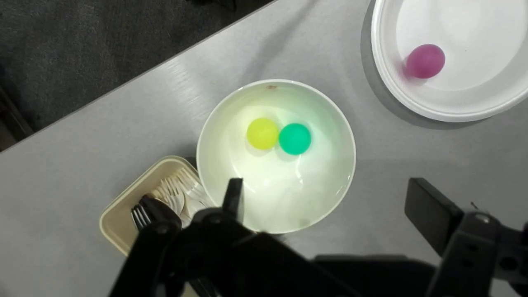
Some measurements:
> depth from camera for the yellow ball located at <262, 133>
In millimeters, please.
Depth: 366 millimeters.
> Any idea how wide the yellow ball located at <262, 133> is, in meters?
Approximately 0.039 meters.
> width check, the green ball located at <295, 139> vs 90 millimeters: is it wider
No.
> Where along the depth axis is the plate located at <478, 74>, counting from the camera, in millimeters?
The depth is 378 millimeters.
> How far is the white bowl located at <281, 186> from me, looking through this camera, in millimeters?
The camera is 400 millimeters from the white bowl located at <281, 186>.
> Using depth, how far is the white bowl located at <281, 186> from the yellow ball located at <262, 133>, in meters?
approx 0.080 meters
